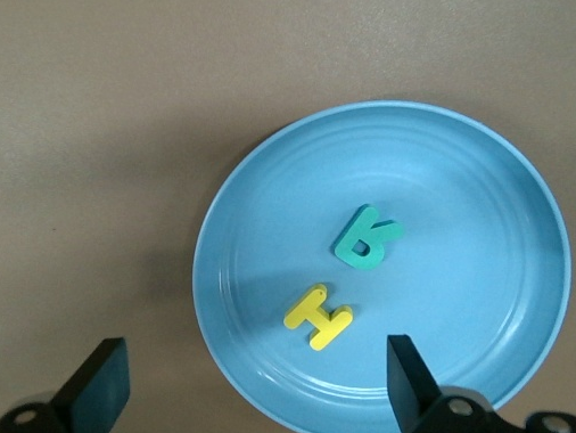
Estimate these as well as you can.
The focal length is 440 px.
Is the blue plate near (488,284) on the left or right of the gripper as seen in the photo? right
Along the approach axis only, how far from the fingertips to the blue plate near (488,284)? 3.2 inches
